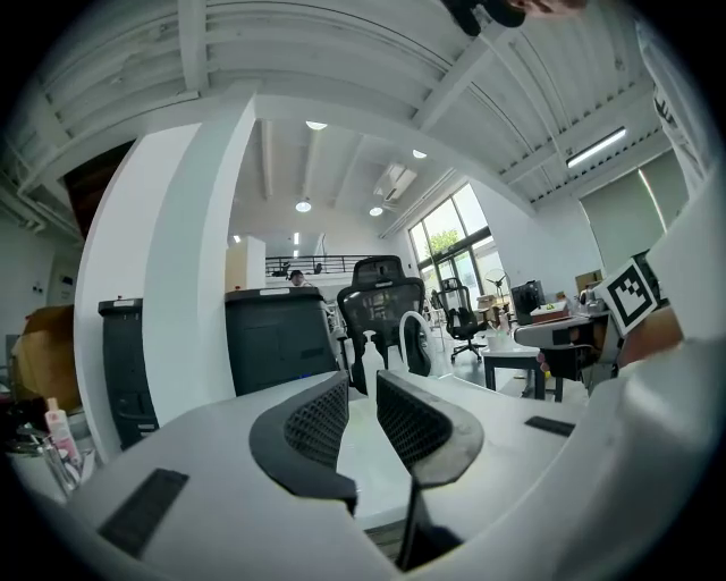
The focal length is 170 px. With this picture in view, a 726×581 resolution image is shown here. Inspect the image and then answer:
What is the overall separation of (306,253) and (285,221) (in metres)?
1.418

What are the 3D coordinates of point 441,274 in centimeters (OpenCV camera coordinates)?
(286.2, -58.4, 588.8)

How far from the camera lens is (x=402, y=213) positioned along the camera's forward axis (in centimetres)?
642.3

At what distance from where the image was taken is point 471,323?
2094 mm

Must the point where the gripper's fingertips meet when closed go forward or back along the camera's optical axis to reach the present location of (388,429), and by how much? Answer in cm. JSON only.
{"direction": "back", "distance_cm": 2.7}

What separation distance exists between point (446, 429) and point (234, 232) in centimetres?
682.1

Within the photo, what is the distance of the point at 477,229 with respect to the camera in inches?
180.92

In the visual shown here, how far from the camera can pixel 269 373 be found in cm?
66.8

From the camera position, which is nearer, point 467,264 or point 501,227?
point 501,227

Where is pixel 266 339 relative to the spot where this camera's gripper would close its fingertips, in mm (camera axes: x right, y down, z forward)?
(-450, 174, 591)

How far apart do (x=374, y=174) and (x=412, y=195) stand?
158.9 cm

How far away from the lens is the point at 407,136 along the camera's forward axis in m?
1.275

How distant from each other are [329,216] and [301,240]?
152.5cm

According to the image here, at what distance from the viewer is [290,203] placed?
5.708m

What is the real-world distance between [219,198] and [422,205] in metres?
6.691

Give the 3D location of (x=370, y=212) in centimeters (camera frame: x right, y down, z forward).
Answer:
(29.5, -319.8, 669.6)

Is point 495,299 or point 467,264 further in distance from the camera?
point 467,264

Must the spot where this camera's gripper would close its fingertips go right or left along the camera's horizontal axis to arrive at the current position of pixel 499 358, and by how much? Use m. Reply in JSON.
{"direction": "right", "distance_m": 0.846}

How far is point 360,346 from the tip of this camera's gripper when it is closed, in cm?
94.6

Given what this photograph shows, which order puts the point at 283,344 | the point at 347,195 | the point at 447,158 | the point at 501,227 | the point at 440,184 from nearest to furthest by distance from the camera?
the point at 283,344, the point at 447,158, the point at 501,227, the point at 440,184, the point at 347,195

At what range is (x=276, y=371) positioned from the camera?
68.3 centimetres

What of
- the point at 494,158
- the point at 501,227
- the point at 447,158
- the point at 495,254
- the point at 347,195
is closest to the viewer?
the point at 447,158

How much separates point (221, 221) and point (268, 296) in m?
0.390

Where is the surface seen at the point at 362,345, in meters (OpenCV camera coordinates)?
(-0.005, 0.338, 1.010)

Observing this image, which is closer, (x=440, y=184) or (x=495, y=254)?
(x=495, y=254)

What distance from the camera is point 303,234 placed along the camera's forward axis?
601.0cm

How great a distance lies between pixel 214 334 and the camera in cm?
48.3
